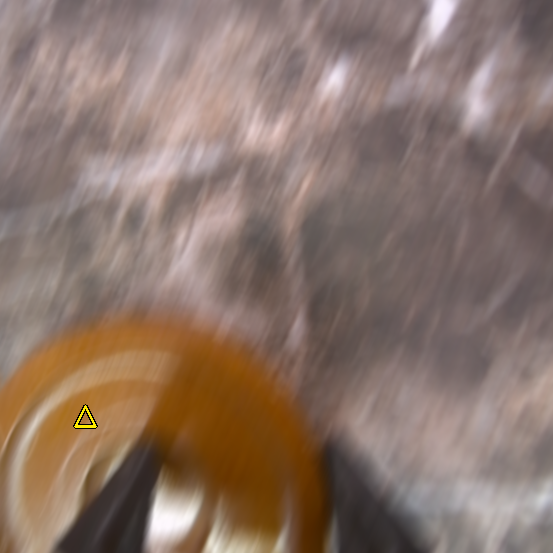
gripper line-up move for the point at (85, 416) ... Left: 45 millimeters / up: 10 millimeters
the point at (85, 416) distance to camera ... 94 millimeters
